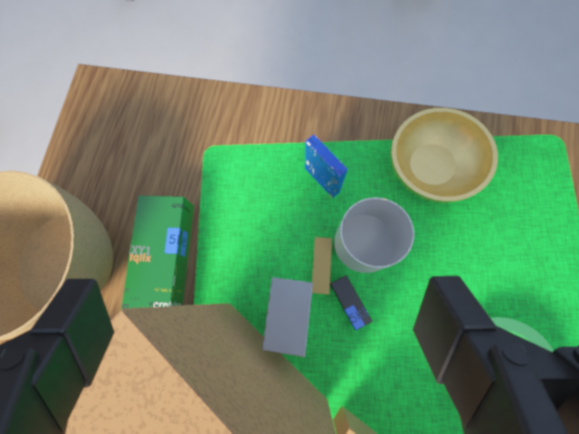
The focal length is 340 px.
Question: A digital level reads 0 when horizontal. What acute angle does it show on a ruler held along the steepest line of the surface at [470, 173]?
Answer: 41 deg.

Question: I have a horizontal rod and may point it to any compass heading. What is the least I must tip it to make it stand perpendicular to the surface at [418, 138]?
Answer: 56 deg.

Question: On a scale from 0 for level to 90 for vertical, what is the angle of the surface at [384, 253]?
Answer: 0 deg.

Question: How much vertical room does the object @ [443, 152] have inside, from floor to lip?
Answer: 3.3 cm.

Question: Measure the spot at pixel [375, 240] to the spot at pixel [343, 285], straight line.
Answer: 6.9 cm.

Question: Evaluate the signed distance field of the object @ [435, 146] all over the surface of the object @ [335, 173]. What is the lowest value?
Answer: 6.2 cm.

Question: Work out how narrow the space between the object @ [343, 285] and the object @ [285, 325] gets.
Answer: 2.2 cm.

